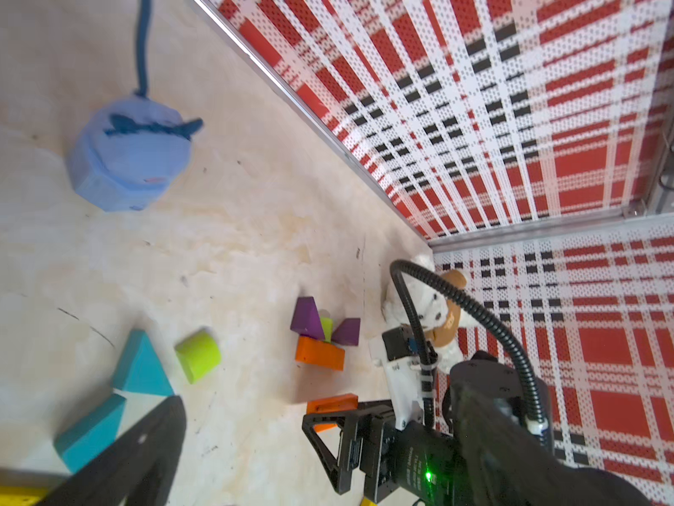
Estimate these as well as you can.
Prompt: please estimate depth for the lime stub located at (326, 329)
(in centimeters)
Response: 40.7

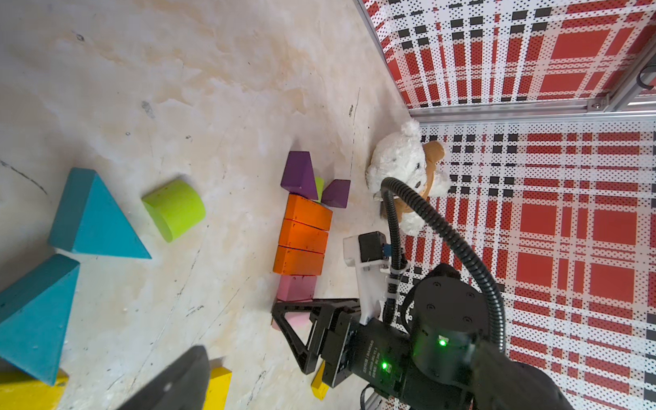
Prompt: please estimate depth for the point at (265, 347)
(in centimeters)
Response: 32.4

